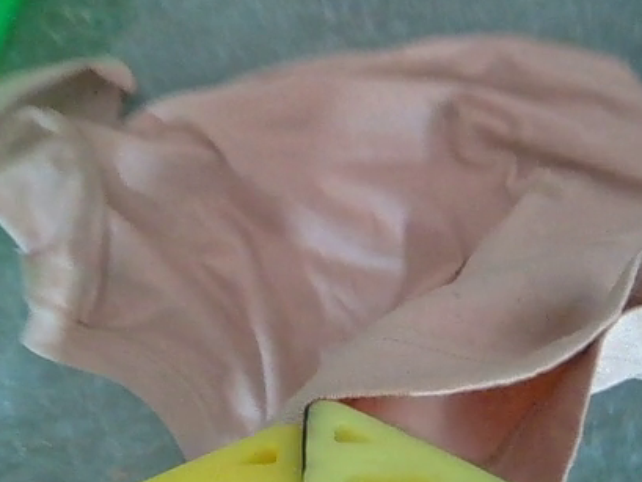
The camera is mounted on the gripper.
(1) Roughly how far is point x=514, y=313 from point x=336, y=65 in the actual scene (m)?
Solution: It's about 0.265 meters.
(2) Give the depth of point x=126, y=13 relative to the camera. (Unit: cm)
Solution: Somewhere near 41.2 centimeters.
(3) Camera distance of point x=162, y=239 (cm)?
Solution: About 38.6 centimeters from the camera.
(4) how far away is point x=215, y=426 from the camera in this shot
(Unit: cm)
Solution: Looks like 37.5 centimeters.
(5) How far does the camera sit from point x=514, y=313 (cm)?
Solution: Roughly 20.5 centimeters from the viewpoint.
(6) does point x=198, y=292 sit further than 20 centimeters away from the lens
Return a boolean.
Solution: true
